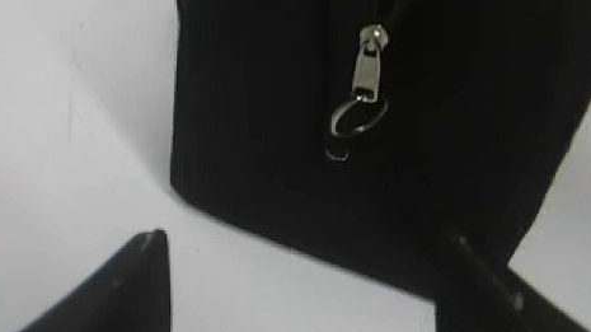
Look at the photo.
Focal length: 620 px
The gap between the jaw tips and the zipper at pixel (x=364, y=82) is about 4.2 inches.
